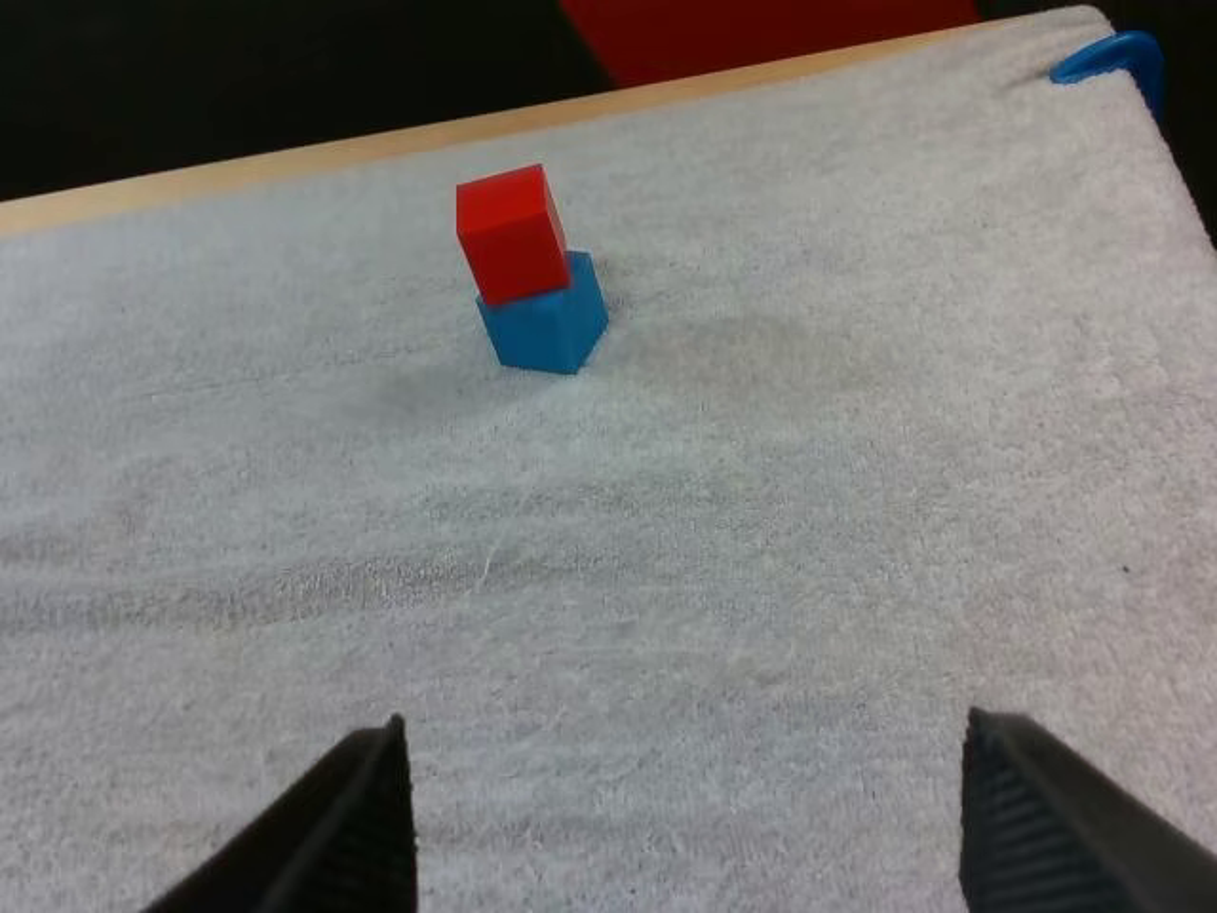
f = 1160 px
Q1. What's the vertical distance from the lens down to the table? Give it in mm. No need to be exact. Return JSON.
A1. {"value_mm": 321}

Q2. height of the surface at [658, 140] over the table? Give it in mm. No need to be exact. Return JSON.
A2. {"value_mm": 0}

